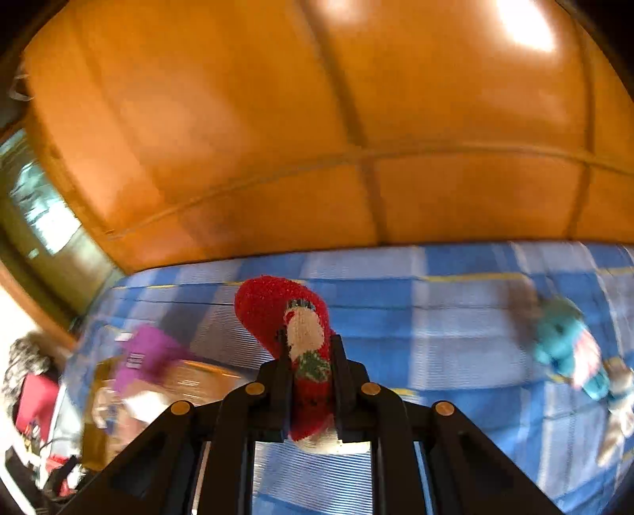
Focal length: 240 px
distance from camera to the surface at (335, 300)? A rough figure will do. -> Looking through the camera, the surface at (335, 300) is about 35 centimeters away.
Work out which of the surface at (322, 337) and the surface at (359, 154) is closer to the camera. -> Of the surface at (322, 337) and the surface at (359, 154), the camera is closer to the surface at (322, 337).
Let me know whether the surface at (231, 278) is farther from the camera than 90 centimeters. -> nope
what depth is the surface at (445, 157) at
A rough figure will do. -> The surface at (445, 157) is at a depth of 26 centimeters.
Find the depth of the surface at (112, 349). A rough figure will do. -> The distance from the camera to the surface at (112, 349) is 48 centimeters.
